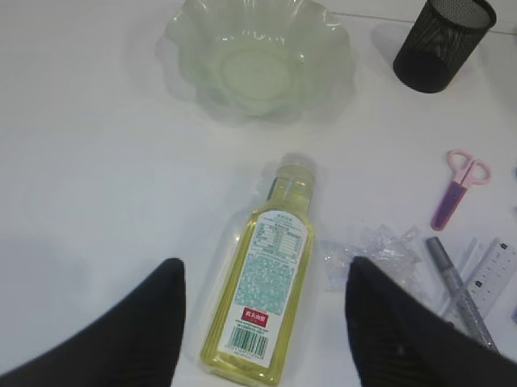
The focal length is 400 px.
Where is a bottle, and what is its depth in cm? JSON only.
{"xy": [246, 343], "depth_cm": 27.5}
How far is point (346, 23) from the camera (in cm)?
58.6
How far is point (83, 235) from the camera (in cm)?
36.3
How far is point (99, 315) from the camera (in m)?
0.330
